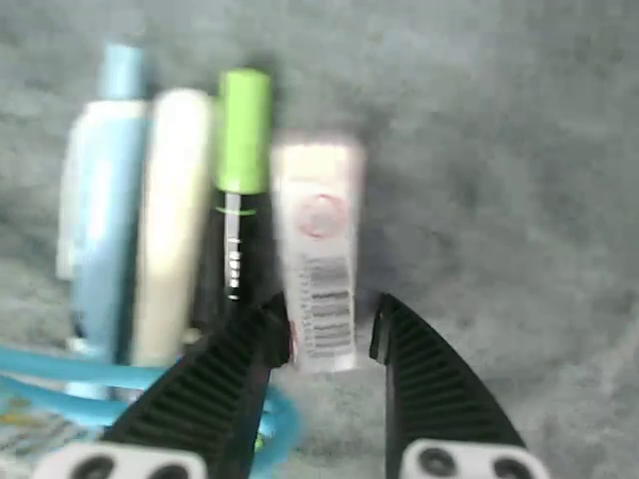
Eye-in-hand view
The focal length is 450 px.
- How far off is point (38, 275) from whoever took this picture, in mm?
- ~121 mm
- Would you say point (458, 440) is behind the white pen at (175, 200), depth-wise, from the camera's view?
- no
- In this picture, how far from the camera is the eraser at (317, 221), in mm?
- ~99 mm
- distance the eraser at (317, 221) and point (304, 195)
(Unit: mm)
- ~7 mm
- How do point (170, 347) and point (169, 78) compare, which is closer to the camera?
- point (169, 78)
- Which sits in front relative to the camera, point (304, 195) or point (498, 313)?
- point (304, 195)
